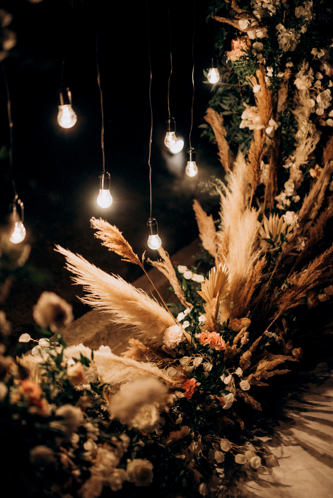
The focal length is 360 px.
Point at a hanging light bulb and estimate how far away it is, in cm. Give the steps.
Position in the image: (18, 224)
Edge pixels: (16, 197), (17, 243)
Span in pixels = √((17 - 16)² + (243 - 197)²) = 46 px
Actual span ≈ 12.5 cm
Depth = focal length × actual span / span in pixels = 360 × 12.5 / 46 = 97.8 cm
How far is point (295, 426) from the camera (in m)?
1.189
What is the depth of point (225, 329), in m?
1.252
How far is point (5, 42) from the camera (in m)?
0.722
